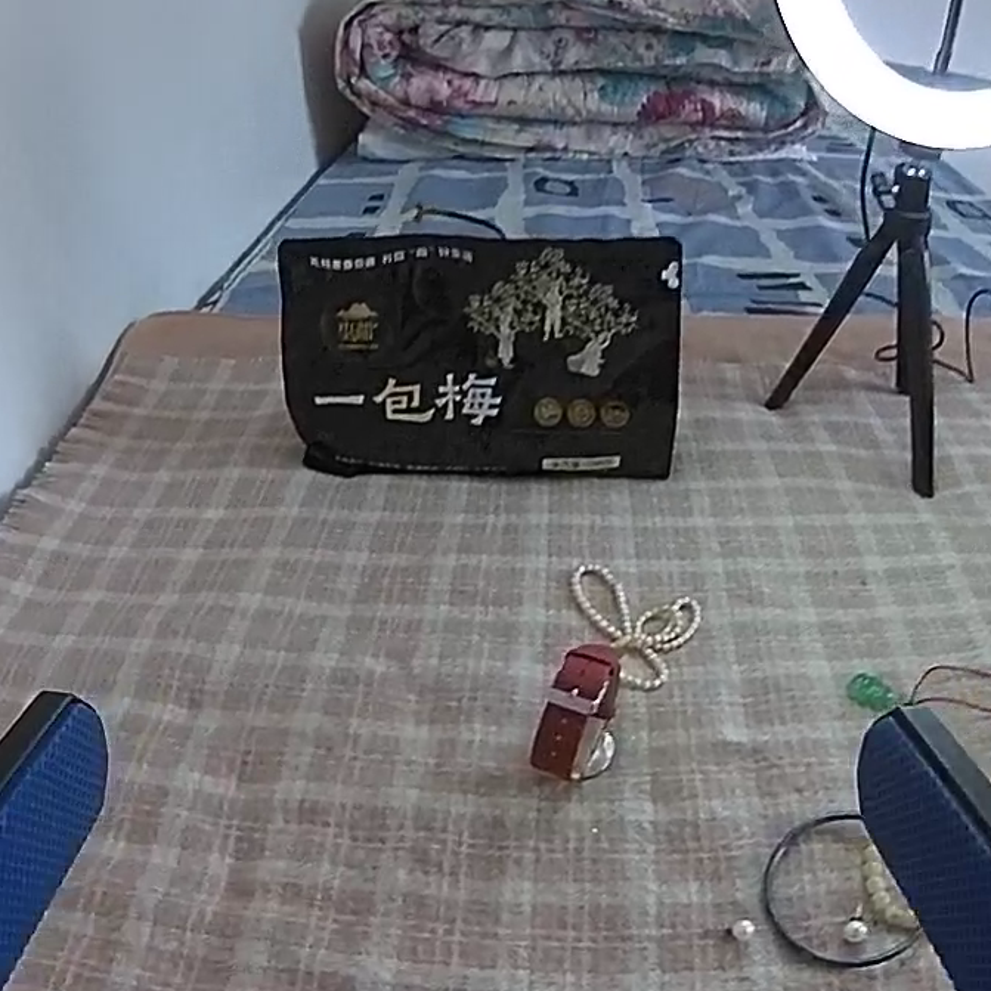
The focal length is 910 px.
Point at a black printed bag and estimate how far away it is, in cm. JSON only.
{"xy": [486, 359], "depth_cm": 53.5}
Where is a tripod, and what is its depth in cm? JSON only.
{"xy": [913, 284], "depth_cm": 51.7}
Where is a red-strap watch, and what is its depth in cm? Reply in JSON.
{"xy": [578, 714], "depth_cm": 33.8}
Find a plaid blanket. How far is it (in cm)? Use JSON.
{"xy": [324, 920], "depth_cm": 30.9}
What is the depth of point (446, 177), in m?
1.20
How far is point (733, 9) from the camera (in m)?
1.12
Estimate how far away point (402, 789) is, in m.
0.36
